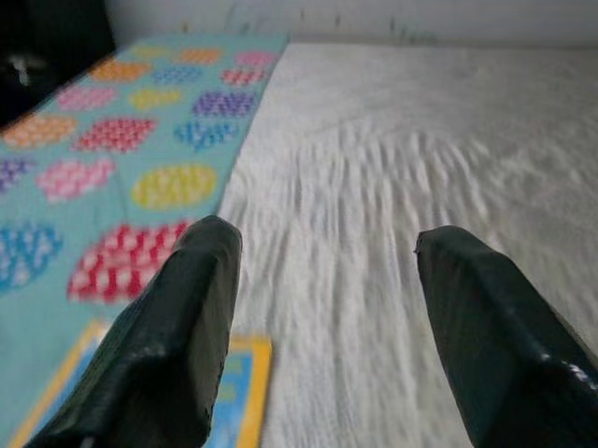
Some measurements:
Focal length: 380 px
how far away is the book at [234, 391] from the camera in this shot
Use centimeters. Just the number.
32.7
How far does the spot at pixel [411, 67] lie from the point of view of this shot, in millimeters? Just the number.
1052
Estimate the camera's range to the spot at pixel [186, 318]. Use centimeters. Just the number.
6.0
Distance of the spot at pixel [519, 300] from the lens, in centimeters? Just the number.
6.5
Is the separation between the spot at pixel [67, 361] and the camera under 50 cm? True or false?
True
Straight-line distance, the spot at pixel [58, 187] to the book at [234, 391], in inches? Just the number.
17.8
